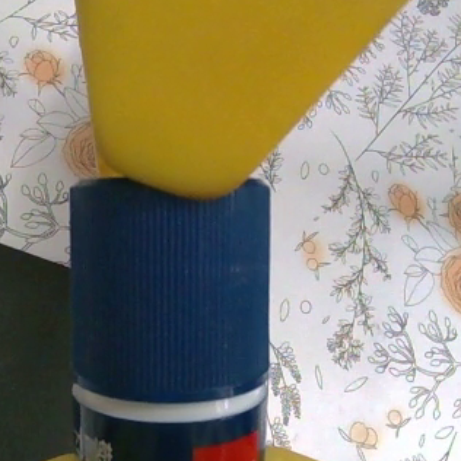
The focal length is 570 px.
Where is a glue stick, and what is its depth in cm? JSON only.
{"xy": [169, 362], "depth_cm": 6.1}
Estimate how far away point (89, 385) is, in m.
0.07
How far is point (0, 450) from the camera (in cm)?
21.7
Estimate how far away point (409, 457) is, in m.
0.25
